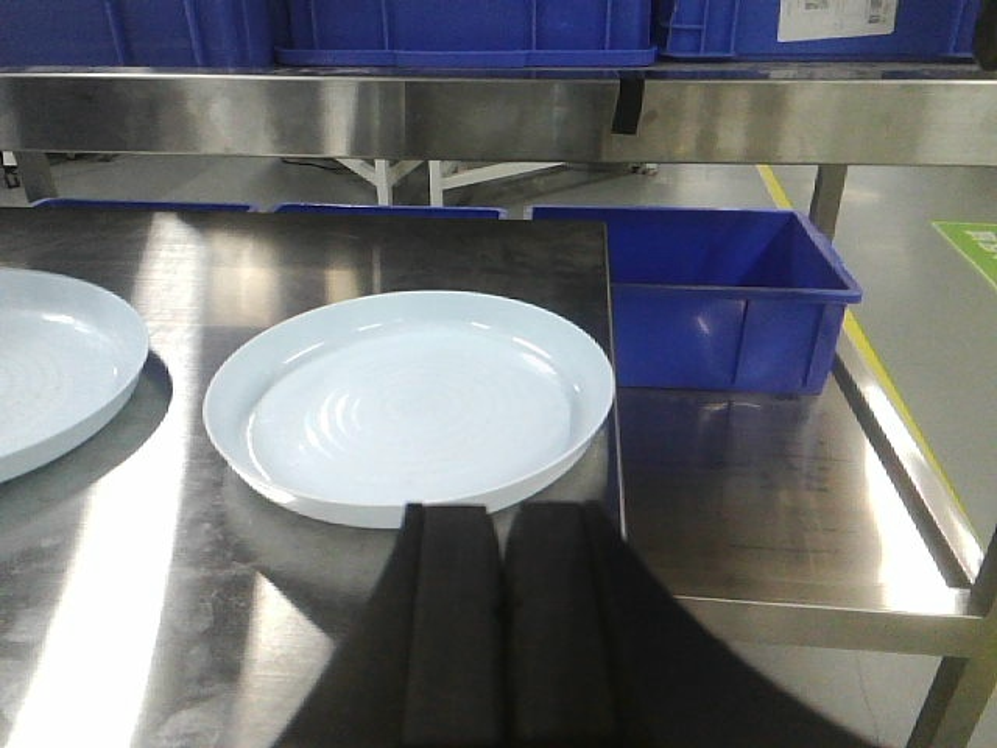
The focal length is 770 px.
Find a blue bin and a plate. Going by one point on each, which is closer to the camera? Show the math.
Blue bin: at (732, 299), depth ≈ 102.5 cm
Plate: at (368, 405), depth ≈ 36.8 cm
Comparison: 36.8 < 102.5
Closer: plate
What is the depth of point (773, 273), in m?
1.159
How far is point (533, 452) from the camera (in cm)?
33.3
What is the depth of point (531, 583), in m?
0.095
